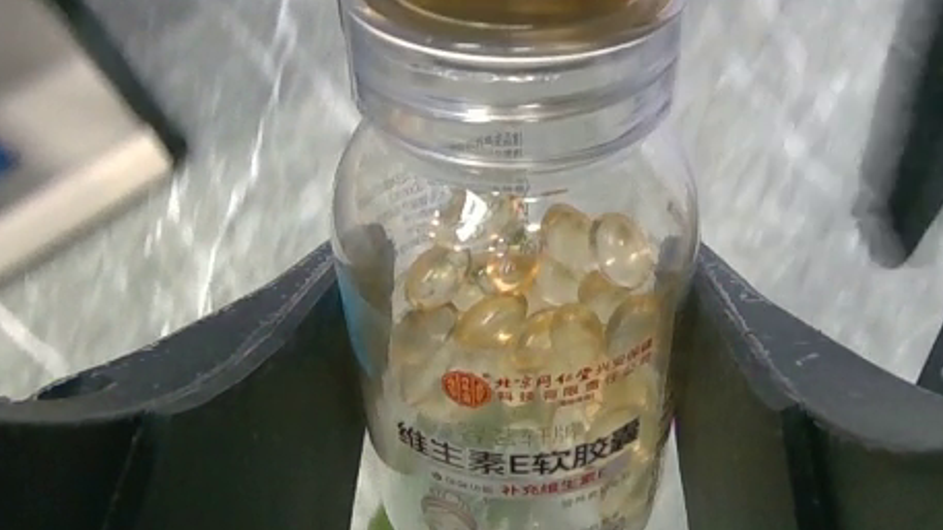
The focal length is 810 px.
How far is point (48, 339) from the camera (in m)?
0.39
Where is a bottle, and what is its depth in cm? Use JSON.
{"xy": [516, 209], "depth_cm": 9.4}
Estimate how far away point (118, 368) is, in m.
0.08
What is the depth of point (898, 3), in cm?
57.2
